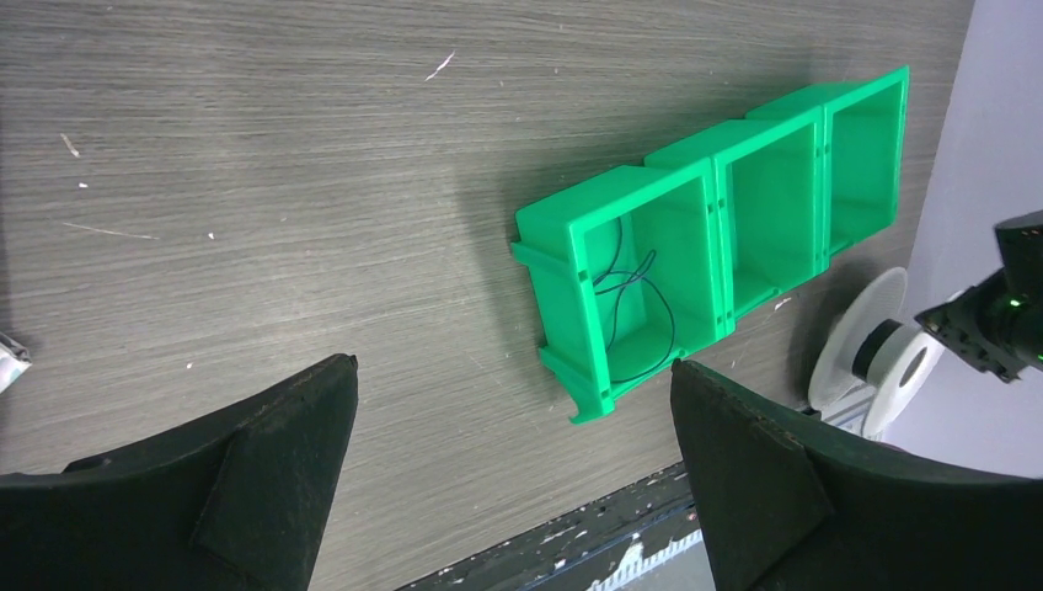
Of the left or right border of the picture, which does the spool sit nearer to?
right
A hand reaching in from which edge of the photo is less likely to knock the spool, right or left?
left
